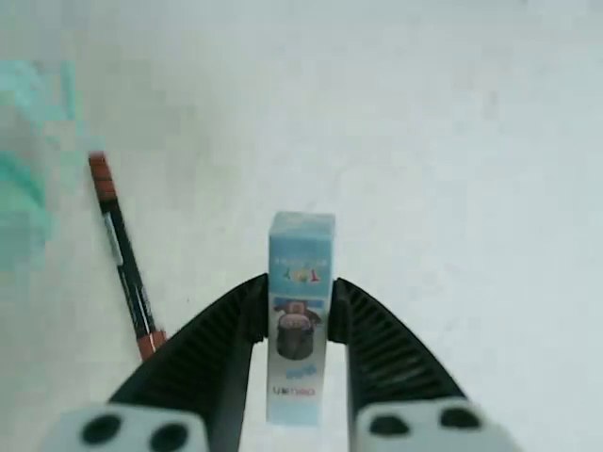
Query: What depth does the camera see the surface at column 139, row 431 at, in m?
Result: about 0.071 m
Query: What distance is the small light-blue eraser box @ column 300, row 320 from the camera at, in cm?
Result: about 12.2 cm
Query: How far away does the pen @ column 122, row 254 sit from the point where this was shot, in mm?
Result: about 241 mm
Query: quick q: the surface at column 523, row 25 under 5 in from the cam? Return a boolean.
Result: false
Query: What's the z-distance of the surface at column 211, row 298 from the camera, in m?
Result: about 0.251 m
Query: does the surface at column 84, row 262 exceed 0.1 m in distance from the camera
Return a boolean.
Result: true
